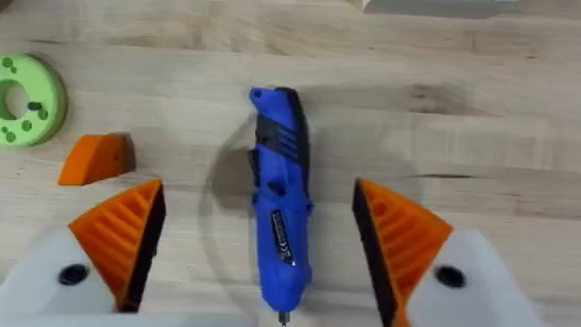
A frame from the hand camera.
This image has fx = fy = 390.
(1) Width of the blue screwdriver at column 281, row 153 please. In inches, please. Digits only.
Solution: 2.0
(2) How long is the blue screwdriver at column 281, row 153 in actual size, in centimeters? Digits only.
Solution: 21.3
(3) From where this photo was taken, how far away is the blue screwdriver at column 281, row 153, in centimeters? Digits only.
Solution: 34.0
